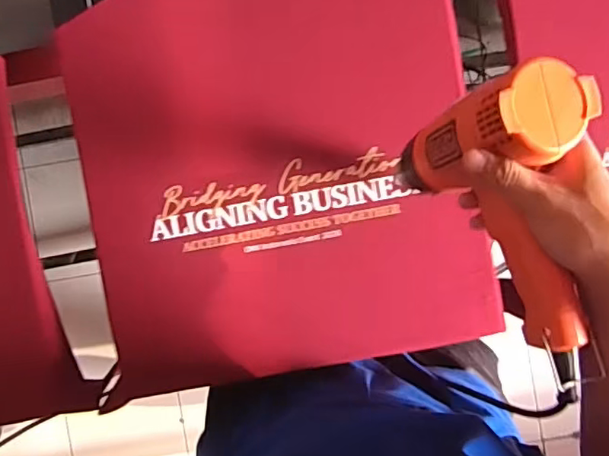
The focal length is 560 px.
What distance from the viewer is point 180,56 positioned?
22.73 inches

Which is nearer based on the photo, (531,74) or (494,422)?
(531,74)

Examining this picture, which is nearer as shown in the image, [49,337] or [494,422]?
[494,422]

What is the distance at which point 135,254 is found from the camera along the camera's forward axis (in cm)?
57.8

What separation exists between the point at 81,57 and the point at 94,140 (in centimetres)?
8.4

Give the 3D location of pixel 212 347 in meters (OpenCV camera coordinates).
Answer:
(-0.097, 0.126, 0.577)

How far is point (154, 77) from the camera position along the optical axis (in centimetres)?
57.7

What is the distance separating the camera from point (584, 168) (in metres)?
0.354

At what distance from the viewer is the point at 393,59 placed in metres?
0.568

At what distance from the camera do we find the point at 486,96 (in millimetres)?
355

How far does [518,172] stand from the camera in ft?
1.155

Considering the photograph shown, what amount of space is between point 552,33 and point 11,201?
1.922 ft

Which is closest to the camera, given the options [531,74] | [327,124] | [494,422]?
[531,74]

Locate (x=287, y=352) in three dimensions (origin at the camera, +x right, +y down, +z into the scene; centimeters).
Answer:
(-1.8, 13.0, 57.5)

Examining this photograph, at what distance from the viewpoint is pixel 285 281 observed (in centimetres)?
57.5

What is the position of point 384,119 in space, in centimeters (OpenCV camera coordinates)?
(8.2, -11.0, 57.5)

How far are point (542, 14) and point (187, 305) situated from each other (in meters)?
0.472

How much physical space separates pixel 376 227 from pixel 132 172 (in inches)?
10.26

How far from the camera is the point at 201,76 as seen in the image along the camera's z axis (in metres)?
0.577

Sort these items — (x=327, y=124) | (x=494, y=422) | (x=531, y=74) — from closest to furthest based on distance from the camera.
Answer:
1. (x=531, y=74)
2. (x=494, y=422)
3. (x=327, y=124)

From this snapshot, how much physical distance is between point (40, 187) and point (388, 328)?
4.267 feet

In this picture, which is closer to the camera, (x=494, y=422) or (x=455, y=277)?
(x=494, y=422)

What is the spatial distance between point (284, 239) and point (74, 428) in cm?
129.6
